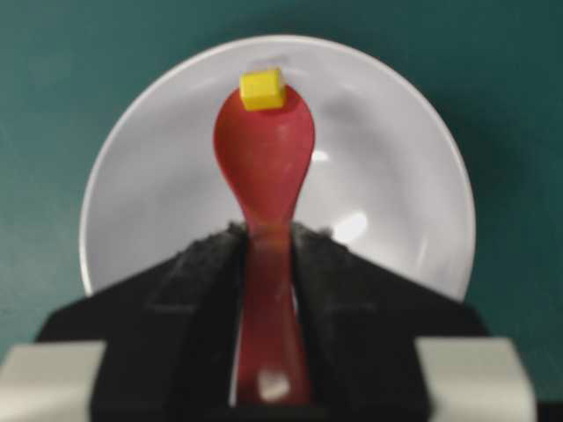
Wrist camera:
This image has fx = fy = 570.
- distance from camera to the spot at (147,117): 24.3 cm
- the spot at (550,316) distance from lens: 26.0 cm
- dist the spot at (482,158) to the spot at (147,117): 15.9 cm
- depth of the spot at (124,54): 31.1 cm
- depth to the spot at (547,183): 27.0 cm
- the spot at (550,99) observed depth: 27.5 cm
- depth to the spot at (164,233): 26.5 cm
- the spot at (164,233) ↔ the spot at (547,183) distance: 18.2 cm
